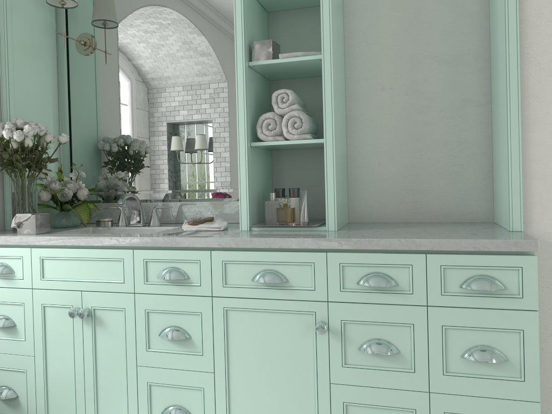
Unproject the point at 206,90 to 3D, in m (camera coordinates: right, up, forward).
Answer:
(-0.43, 0.60, 2.95)

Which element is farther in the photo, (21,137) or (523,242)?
(21,137)

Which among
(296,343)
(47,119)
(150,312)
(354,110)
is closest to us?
(296,343)

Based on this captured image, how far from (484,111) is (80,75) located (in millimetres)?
2534

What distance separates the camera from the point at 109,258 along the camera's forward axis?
2.34 m

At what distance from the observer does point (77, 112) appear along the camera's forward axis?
10.5ft

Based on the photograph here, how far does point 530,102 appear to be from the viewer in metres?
2.09

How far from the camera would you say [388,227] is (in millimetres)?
2404

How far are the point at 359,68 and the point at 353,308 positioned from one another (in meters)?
1.37

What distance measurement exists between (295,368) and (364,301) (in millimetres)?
437

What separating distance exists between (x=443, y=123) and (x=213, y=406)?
1.85m

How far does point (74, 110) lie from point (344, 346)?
7.74ft

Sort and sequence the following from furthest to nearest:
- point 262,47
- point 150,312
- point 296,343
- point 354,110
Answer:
point 354,110 → point 262,47 → point 150,312 → point 296,343

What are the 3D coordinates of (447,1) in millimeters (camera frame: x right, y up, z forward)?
(922, 993, 2564)

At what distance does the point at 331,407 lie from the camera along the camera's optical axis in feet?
6.72

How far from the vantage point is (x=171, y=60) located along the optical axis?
9.89 ft

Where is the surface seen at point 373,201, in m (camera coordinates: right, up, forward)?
(0.55, -0.08, 2.69)

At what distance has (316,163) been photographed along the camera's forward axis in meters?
2.78

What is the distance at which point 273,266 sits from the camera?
211cm

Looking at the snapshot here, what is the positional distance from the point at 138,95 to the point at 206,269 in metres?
1.44

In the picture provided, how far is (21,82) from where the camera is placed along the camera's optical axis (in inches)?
116

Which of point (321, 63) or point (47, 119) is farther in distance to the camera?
point (47, 119)

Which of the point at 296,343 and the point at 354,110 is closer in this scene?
the point at 296,343
